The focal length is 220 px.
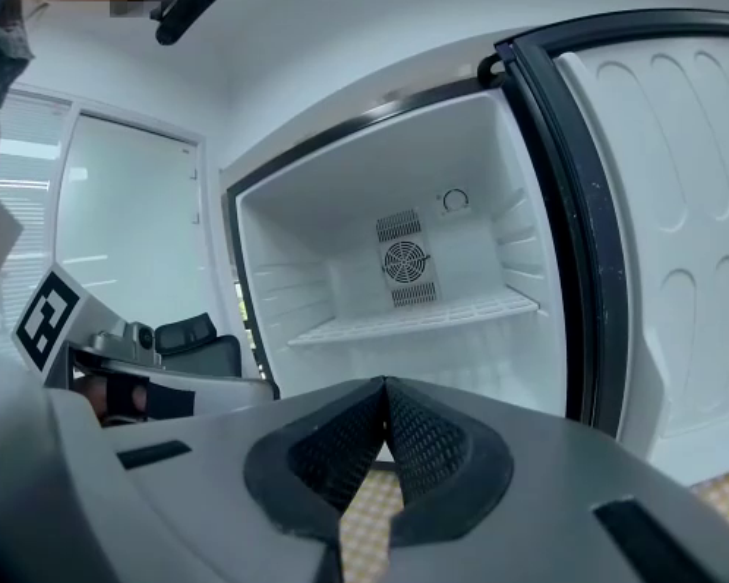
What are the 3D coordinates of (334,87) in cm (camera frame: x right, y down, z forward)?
(-20.0, -114.0, 96.0)

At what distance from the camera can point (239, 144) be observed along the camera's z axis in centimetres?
130.7

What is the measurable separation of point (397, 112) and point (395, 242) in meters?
0.253

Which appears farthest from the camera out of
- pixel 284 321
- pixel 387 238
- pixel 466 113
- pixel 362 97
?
pixel 362 97

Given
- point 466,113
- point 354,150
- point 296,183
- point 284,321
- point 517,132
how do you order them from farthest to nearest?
1. point 284,321
2. point 296,183
3. point 354,150
4. point 466,113
5. point 517,132

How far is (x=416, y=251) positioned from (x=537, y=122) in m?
0.304

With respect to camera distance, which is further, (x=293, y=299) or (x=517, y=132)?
(x=293, y=299)

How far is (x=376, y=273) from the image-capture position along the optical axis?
17.84 inches

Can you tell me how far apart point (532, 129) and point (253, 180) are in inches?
13.59

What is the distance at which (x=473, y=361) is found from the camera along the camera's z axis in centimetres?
39.8

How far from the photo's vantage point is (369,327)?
0.316m

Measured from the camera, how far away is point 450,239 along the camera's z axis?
15.18 inches

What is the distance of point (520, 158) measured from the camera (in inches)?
6.33

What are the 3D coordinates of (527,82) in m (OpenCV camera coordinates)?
(0.130, -0.170, 0.106)

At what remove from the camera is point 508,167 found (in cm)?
18.7

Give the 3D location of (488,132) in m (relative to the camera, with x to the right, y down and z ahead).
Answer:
(0.142, -0.185, 0.197)

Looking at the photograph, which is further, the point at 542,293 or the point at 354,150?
the point at 354,150

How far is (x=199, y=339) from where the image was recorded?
93.2 centimetres

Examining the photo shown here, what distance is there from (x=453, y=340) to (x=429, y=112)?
0.382 meters

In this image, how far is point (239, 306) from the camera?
4.605 ft

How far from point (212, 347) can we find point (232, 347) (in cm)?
9.1

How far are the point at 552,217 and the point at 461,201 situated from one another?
9.25 inches

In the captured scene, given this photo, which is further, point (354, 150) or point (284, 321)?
point (284, 321)
